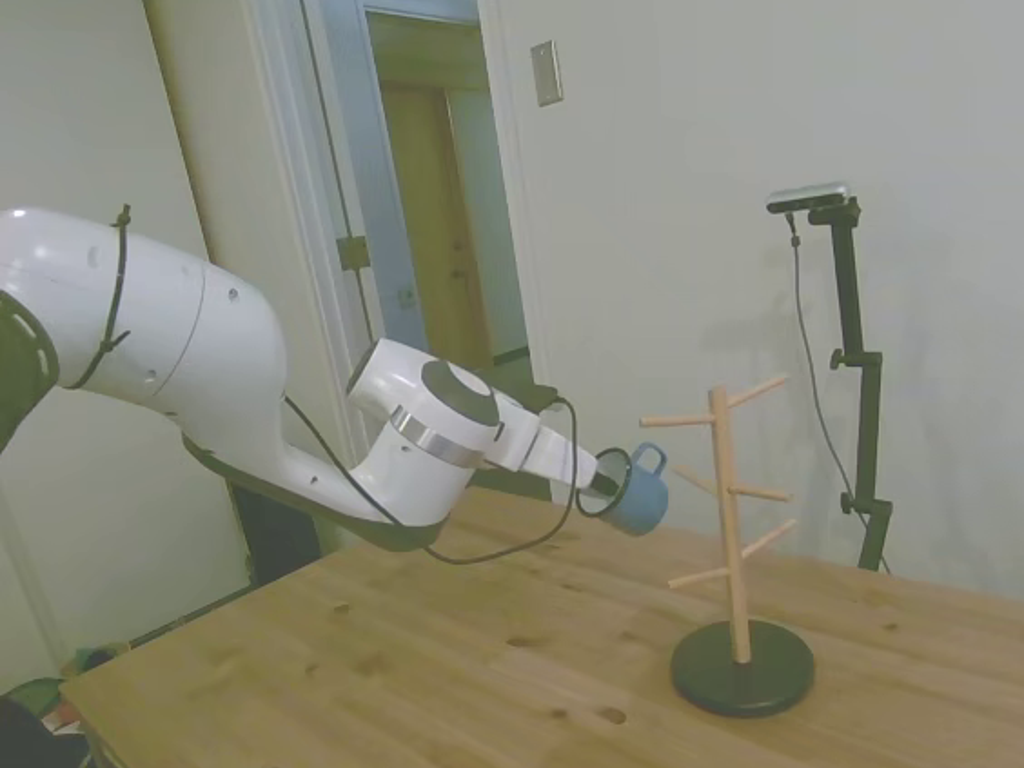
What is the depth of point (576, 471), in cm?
75.4
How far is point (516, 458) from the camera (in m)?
0.731
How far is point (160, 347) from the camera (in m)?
0.454
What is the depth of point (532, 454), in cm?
74.2
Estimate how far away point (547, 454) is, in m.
0.741
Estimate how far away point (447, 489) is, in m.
0.664
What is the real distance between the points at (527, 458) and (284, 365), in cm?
28.2
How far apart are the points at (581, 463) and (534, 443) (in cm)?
5.5
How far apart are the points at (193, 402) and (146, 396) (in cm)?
2.8
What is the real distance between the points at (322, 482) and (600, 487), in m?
0.365
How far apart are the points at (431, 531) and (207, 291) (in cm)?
29.8
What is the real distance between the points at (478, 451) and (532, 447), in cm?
9.0
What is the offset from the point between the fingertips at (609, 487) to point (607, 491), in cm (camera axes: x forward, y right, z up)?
-1.1, -0.3, -0.3
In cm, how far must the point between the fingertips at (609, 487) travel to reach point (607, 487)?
1.3
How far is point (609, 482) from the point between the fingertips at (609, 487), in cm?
1.5
